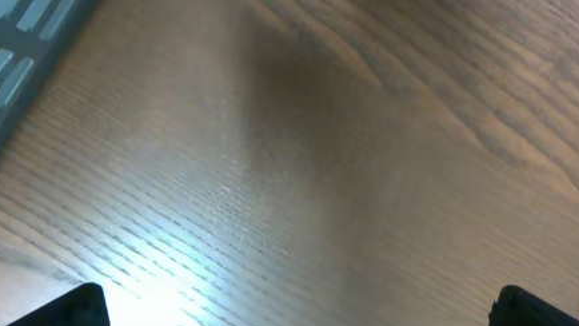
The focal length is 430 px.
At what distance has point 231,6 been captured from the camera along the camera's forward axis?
0.829 ft

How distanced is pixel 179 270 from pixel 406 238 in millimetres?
136

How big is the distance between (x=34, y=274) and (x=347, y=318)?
183 millimetres

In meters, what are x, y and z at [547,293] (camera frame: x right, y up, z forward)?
(0.164, -0.083, 0.272)

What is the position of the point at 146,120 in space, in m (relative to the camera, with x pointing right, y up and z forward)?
(-0.082, 0.024, 0.250)

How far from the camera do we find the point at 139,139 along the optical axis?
0.820 ft

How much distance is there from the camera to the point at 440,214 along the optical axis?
26.5 centimetres

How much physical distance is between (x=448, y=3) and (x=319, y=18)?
0.082 m

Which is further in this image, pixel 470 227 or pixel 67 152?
pixel 470 227

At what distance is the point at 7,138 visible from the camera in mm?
244

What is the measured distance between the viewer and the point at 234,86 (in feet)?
0.832

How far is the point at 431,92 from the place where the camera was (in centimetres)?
26.4

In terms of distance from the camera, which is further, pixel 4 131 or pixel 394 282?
pixel 394 282

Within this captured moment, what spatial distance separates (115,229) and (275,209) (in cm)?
9.2

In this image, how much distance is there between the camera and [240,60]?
9.98 inches

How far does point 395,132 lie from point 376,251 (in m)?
0.073

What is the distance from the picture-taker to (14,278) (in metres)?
0.246

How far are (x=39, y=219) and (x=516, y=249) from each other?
286 mm

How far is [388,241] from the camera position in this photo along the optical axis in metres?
0.263

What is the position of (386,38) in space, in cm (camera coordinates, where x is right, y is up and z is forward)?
(5.9, 7.6, 26.1)
